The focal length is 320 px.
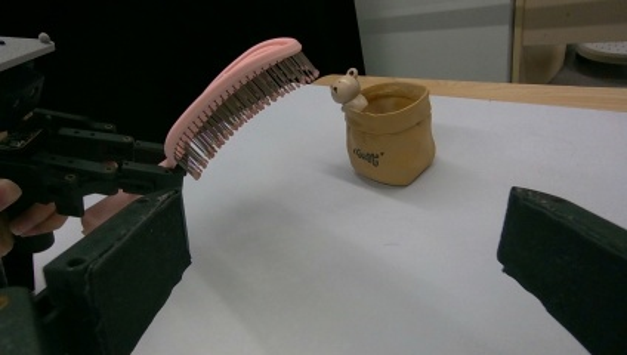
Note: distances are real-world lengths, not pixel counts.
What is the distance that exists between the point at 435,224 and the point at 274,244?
13.8 cm

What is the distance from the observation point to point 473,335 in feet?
0.59

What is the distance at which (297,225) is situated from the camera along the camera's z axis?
0.30 meters

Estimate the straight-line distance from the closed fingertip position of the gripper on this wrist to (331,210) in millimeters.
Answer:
194

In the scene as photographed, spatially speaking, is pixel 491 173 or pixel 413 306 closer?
pixel 413 306

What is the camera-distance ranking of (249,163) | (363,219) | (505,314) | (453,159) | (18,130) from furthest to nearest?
(249,163) → (453,159) → (363,219) → (18,130) → (505,314)

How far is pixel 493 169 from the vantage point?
0.29 m

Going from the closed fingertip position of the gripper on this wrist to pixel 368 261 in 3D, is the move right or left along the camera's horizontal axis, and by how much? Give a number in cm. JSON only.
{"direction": "right", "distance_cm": 3.4}

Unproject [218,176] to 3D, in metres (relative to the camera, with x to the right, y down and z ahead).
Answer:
(-0.126, 0.000, 0.427)

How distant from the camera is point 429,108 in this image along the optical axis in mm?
279

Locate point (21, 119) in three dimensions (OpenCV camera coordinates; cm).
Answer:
(-19.5, -3.9, 21.4)

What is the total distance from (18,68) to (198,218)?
0.20 metres

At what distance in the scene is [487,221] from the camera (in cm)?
24.2

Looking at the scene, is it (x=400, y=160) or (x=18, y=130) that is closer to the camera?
(x=18, y=130)

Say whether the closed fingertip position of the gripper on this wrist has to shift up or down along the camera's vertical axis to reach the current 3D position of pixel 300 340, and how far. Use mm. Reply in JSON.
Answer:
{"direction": "down", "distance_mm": 99}

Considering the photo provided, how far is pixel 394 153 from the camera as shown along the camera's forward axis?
11.04 inches

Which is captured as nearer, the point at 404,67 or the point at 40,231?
the point at 40,231

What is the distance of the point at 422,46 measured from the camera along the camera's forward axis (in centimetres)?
145.2

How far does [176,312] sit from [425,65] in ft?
5.00

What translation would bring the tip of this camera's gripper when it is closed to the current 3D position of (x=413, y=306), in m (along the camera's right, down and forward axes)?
(0.055, 0.076, 0.092)

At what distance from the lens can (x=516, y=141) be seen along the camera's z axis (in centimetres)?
31.0

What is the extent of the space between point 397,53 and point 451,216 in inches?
57.55

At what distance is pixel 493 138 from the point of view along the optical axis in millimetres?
323

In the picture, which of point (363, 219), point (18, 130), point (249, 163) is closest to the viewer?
point (18, 130)

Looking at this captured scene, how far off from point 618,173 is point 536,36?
1.25 metres

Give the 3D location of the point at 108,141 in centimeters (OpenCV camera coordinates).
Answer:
(-15.2, -2.7, 23.9)

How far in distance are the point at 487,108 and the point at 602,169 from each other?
0.14 m
